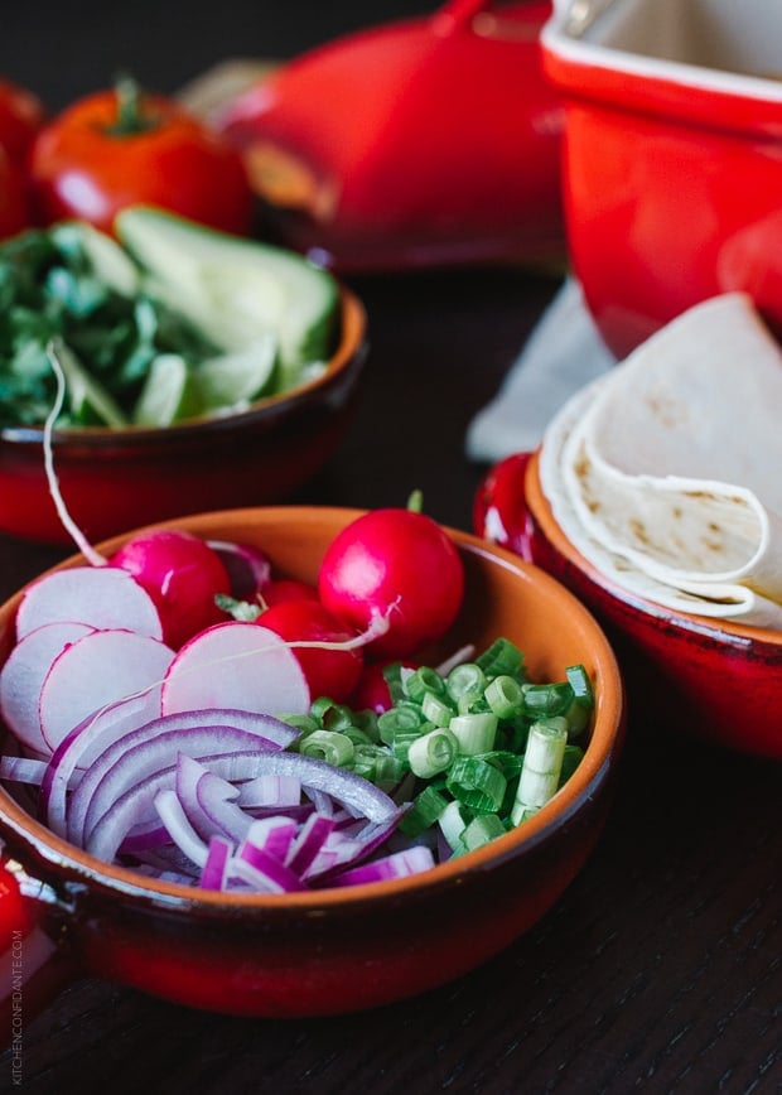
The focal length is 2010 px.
> In the real world, how wide is the whole radish located at [394, 579], in centimetres? A rough figure will do. Don't use digits.
three centimetres
> Before I go further, how long is the radish slice located at [88, 602], in centimetres? A rough figure will do. Don't use digits.
three centimetres
> Where along the depth axis is the whole radish located at [394, 579], counting from the camera, in centimetres? A rough figure will do. Don't use digits.
forty-three centimetres
> Compare the avocado slice located at [233, 286] with the radish slice located at [88, 602]: which one is closer to the camera?
the radish slice
> Give me a length estimate for the red tomato located at [136, 164]. Give it in centimetres. A rough figure will do. Don't use digits.
seven centimetres
> What's the z-distance of the gray cloth napkin located at [540, 379] from the camera, in centimetres? A rough figure will do. Don't use digits.
fifty-nine centimetres
